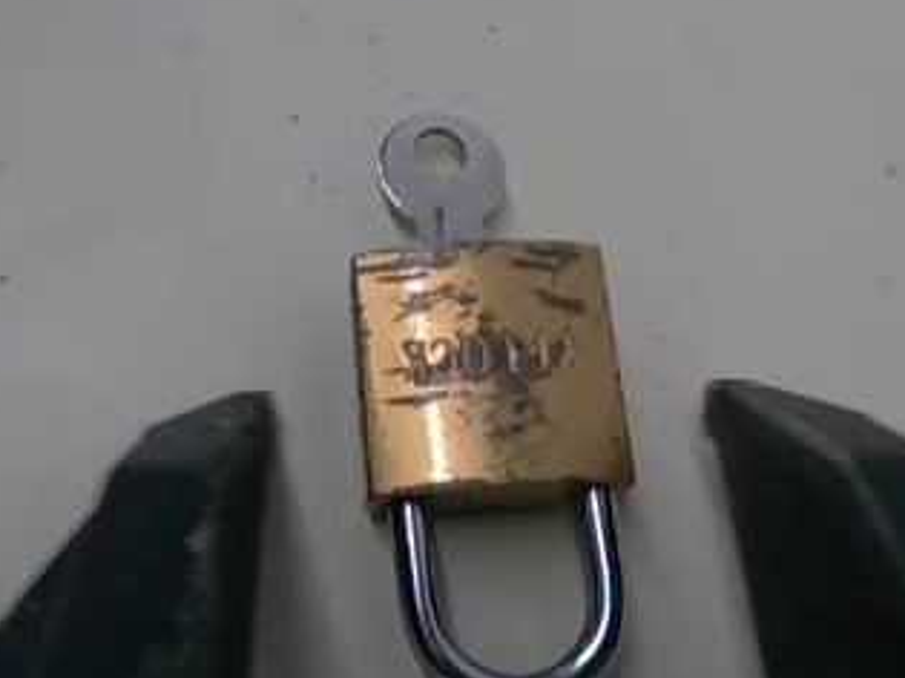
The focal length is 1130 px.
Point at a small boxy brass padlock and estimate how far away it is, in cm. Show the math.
Position in the image: (489, 366)
Endpoints: (362, 422), (622, 399)
Size in pixels = sqrt((622 - 362)**2 + (422 - 399)**2) = 261 px
True size ~ 2.4 cm
Depth = focal length * true size / size in pixels = 1130 * 2.4 / 261 = 10.4 cm
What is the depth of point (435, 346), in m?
0.104
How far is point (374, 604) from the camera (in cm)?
10.4
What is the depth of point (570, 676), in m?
0.098
